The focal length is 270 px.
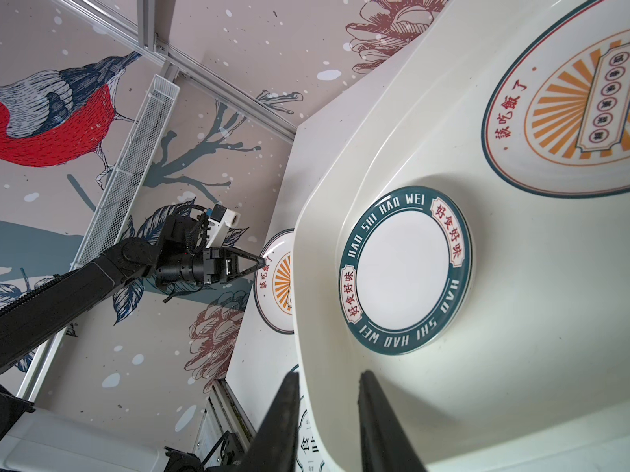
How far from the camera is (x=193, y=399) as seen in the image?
2.420 ft

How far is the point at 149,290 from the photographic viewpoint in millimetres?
688

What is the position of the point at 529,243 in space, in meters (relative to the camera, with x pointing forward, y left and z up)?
(0.222, -0.188, -0.006)

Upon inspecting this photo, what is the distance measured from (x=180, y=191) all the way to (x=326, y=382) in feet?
2.059

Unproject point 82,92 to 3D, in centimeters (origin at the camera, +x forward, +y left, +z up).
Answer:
(62.3, 52.4, 30.5)

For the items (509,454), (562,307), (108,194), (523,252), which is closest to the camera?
(509,454)

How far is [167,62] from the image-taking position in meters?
0.679

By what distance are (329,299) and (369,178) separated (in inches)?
6.87

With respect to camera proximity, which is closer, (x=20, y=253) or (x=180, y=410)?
(x=20, y=253)

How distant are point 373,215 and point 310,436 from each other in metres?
0.302

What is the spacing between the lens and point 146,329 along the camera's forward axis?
68.5 cm

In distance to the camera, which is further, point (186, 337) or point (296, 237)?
point (186, 337)

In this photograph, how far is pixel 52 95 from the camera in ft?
1.968

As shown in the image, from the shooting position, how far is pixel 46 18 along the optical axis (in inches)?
23.30

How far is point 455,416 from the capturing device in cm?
23.1

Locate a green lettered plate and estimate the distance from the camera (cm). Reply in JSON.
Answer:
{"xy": [405, 270], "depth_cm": 29.8}

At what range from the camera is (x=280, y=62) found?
629 mm
